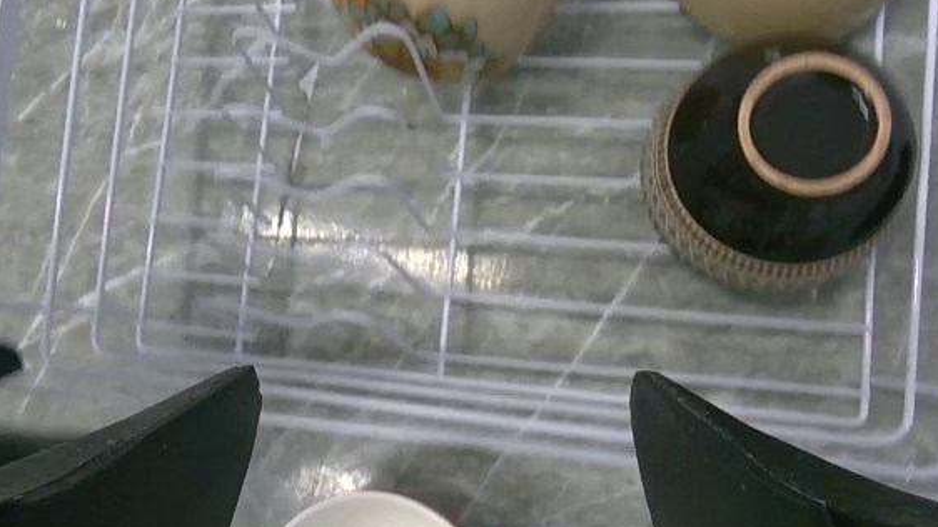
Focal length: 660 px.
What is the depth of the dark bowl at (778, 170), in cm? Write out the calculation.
Actual size ~ 9.3 cm
Edges: (697, 76), (865, 252)
Apparent size = sqrt((865 - 697)**2 + (252 - 76)**2) = 243 px
Distance from the camera = focal length * actual size / apparent size = 660 * 9.3 / 243 = 25.3 cm
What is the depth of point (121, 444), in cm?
9.8
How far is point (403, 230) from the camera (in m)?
0.36
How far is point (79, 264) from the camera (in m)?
0.40
